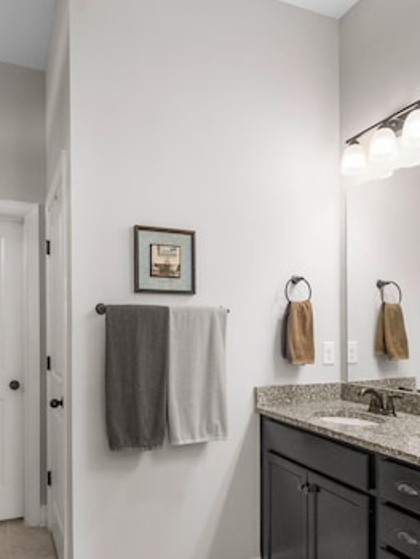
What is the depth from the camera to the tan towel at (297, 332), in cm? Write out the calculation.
Edge pixels: (296, 300), (300, 365)
Physical size across the view ≈ 34.1 cm
Size in pixels = √((300 − 296)² + (365 − 300)²) = 65 px
Focal length ≈ 450 px
Depth = focal length × physical size / size in pixels = 450 × 34.1 / 65 = 236.1 cm
